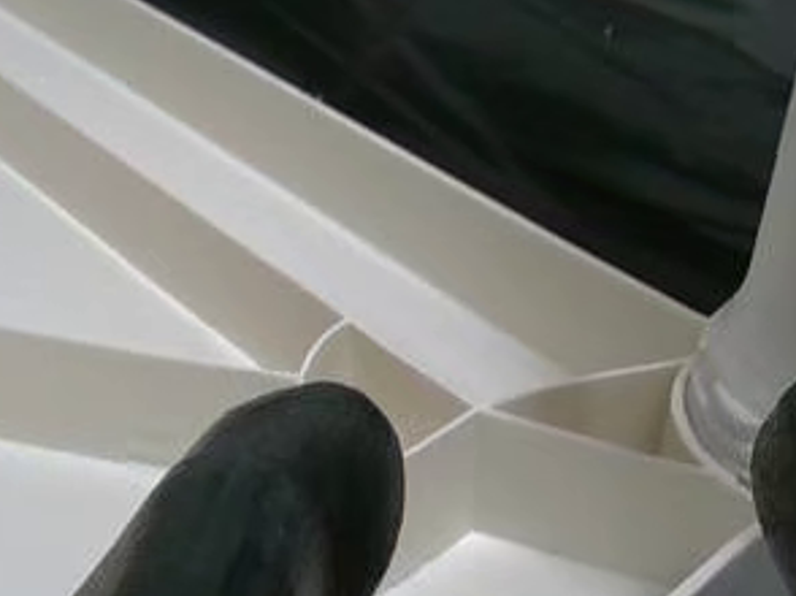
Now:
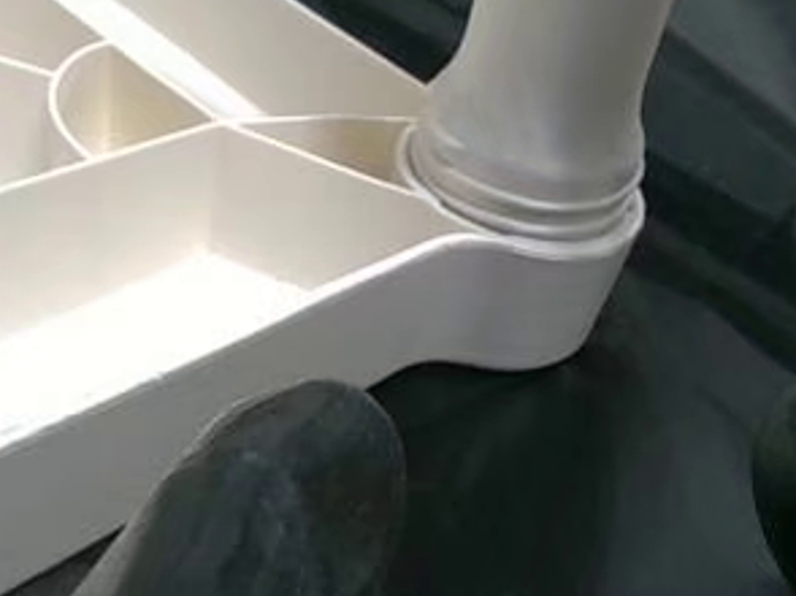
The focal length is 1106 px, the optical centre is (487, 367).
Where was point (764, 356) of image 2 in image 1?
out of view
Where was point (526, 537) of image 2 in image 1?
out of view
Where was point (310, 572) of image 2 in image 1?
on the gripper
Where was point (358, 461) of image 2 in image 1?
on the gripper
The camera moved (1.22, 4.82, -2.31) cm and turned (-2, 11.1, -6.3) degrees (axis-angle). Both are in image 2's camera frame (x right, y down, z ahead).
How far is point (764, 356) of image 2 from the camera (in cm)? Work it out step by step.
Match in image 1: out of view, so can't triangulate
Depth ≈ 26.5 cm
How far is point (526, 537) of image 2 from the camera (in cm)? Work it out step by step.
Match in image 1: out of view, so can't triangulate
Depth ≈ 20.4 cm
